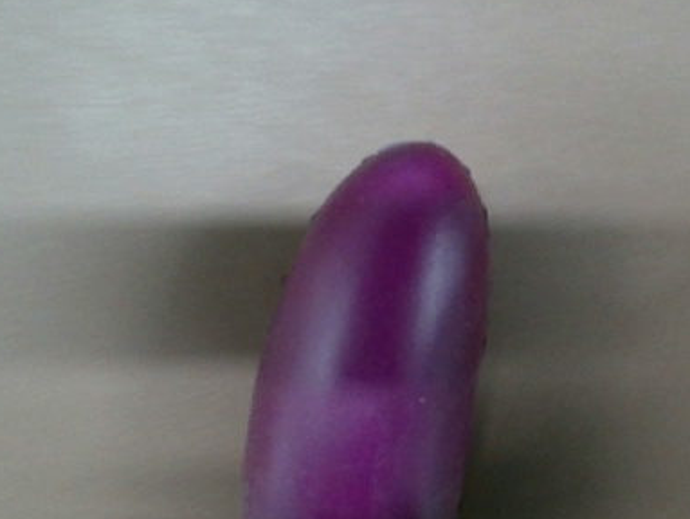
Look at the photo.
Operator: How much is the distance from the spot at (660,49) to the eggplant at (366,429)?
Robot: About 101 mm.
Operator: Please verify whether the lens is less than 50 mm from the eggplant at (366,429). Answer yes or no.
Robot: No.
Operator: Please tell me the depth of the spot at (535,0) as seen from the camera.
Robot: About 142 mm.
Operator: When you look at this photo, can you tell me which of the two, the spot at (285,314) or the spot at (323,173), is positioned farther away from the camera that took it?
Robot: The spot at (323,173).
